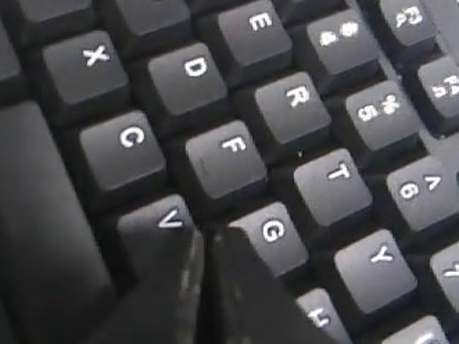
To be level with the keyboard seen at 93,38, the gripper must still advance 3.8 centimeters.
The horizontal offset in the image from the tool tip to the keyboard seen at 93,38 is 2.2 centimeters to the left.
